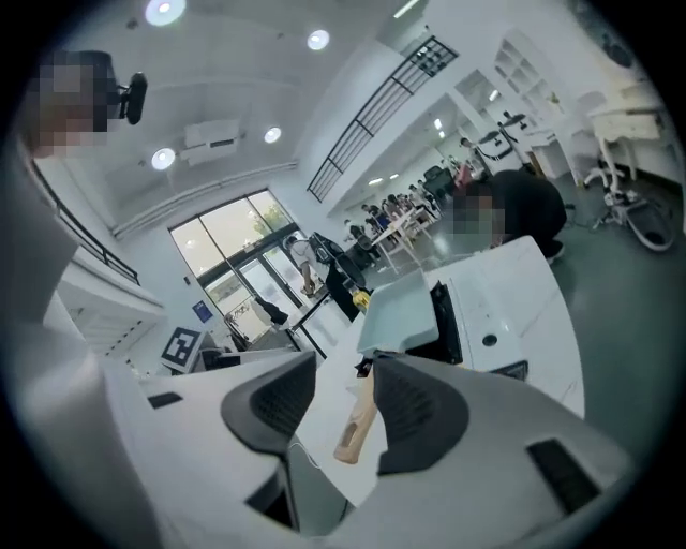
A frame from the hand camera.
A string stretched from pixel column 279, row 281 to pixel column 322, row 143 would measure 14.7 feet.
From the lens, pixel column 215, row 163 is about 10.7 feet away.
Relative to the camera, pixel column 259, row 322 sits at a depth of 11.8 feet.
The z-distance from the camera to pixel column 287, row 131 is 13.0 feet.
